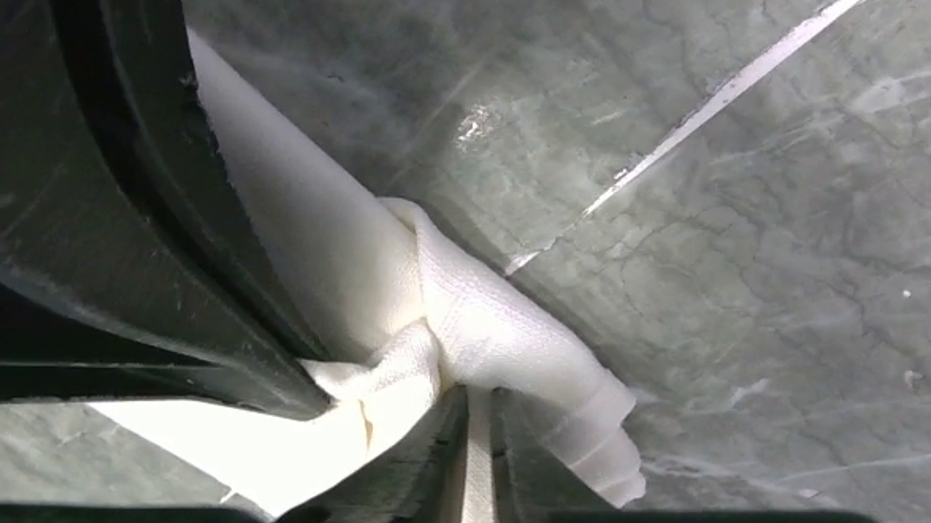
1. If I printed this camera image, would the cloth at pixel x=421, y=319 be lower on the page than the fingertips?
No.
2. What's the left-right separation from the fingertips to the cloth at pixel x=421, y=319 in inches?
To be in line with the cloth, the fingertips should slide 0.5 inches left.
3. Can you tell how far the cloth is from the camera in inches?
From the viewpoint of this photo, the cloth is 5.6 inches away.
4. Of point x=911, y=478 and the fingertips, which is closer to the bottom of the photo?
Point x=911, y=478 is closer to the bottom edge than the fingertips.
